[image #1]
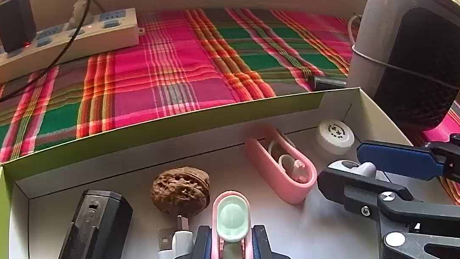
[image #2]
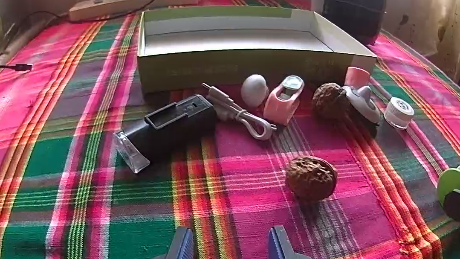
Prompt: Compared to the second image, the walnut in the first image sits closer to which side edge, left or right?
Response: Left.

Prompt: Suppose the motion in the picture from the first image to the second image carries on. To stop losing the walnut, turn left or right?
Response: Right.

